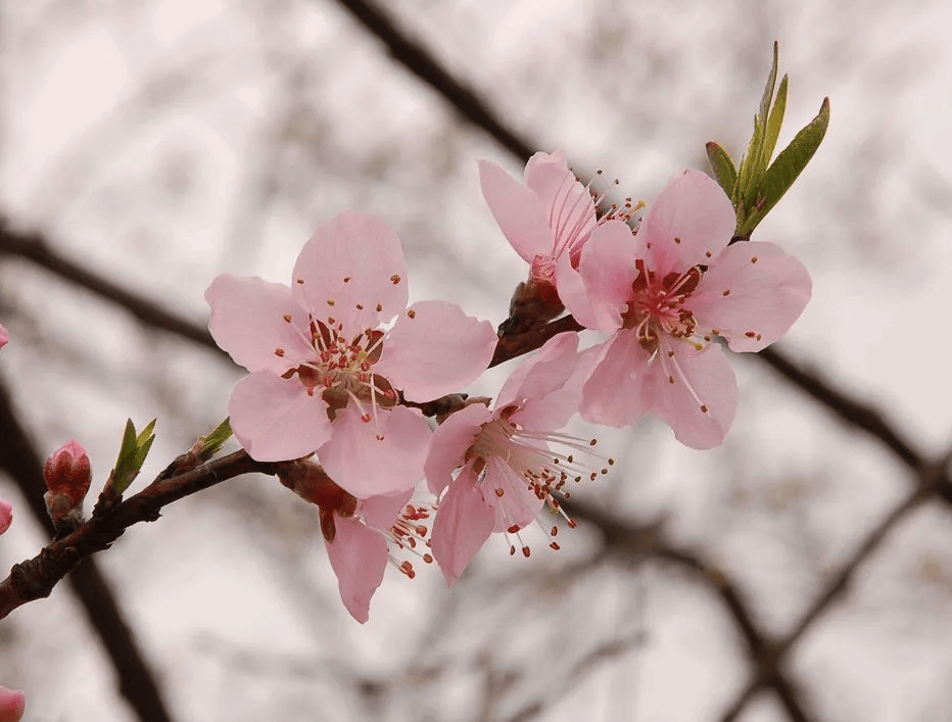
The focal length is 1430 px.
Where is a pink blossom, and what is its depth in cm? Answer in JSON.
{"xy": [344, 357], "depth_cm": 18.2}
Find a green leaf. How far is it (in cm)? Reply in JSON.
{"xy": [787, 169], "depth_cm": 17.6}
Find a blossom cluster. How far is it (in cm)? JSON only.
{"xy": [434, 348], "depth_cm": 17.3}
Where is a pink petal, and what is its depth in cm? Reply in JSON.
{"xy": [752, 295], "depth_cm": 18.4}
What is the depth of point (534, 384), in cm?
17.1
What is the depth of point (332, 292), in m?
0.180
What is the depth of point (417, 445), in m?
0.170
